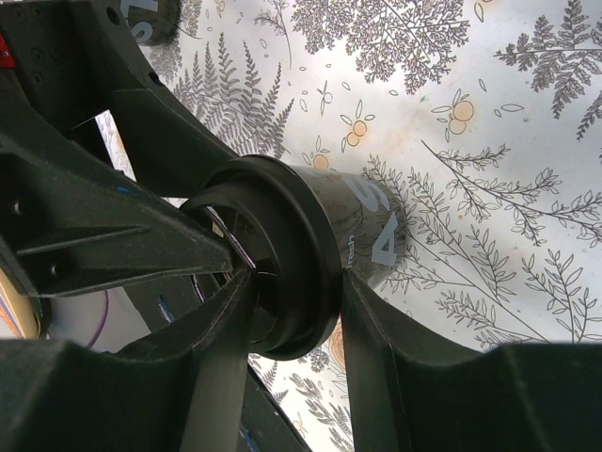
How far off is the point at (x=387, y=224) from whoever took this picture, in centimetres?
The distance between the lens and the point at (x=387, y=224) is 19.4 centimetres.
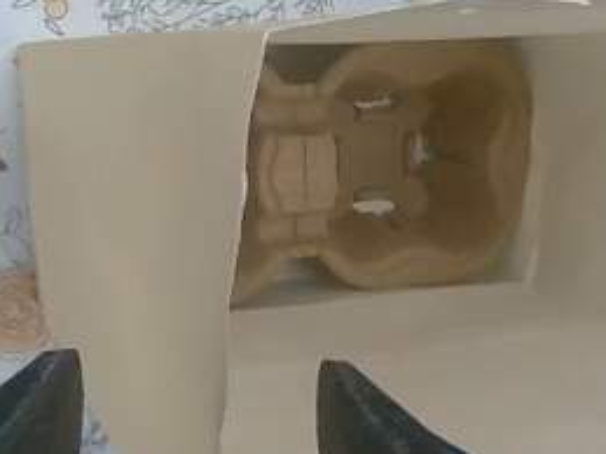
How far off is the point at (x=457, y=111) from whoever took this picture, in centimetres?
The distance between the lens and the point at (x=457, y=111) is 42.5 centimetres.
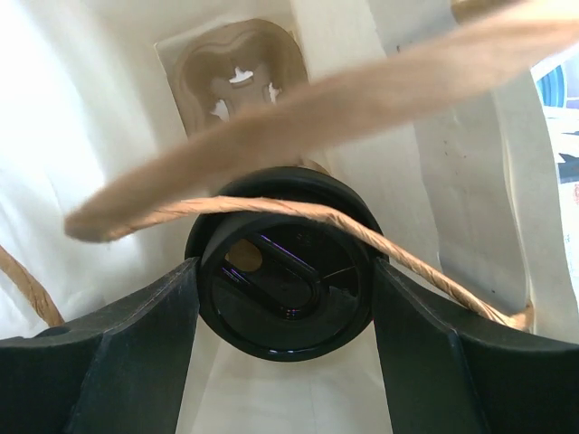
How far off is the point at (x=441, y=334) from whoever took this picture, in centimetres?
The distance between the lens and the point at (x=441, y=334) is 7.8 centimetres.
